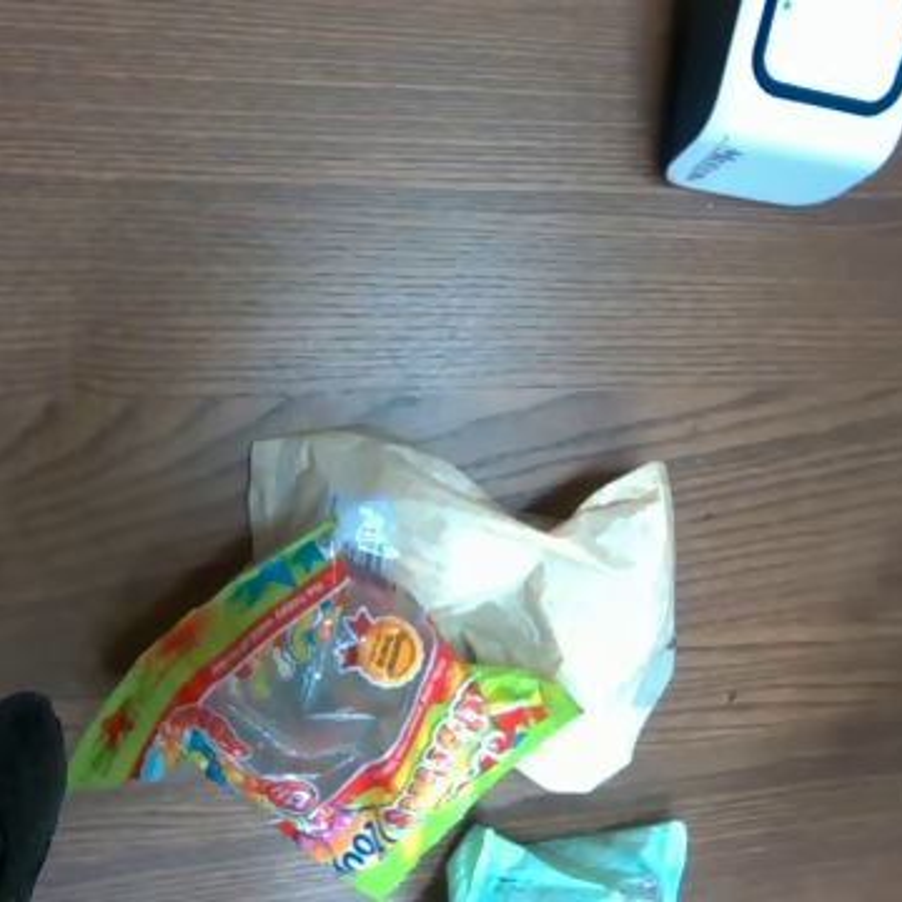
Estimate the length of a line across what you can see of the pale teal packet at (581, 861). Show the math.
Actual span ≈ 11.4 cm
Opposite edges: (449, 861), (685, 861)
Span in pixels = 685 - 449 = 236 px
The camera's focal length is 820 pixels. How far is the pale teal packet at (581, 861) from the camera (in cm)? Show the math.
Depth = focal length × actual span / span in pixels = 820 × 11.4 / 236 = 39.6 cm
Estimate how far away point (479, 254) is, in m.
0.37
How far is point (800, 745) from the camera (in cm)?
8.6
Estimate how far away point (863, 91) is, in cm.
33.6
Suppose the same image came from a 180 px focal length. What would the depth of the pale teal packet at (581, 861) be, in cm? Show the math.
Depth = focal length × actual span / span in pixels = 180 × 11.4 / 236 = 8.7 cm
